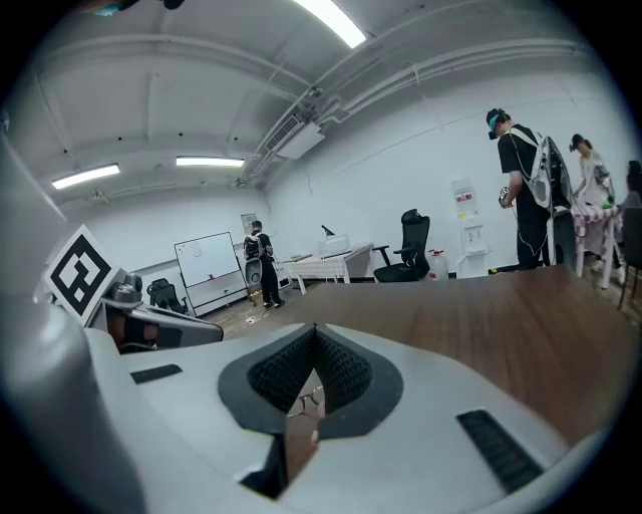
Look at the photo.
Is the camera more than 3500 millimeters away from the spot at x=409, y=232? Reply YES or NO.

NO

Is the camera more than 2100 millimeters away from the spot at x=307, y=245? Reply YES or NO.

YES

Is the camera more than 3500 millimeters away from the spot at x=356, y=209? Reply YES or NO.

NO

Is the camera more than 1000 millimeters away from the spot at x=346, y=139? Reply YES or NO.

YES

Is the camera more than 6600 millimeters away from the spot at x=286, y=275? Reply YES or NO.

NO

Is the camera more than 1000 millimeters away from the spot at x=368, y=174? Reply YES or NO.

YES

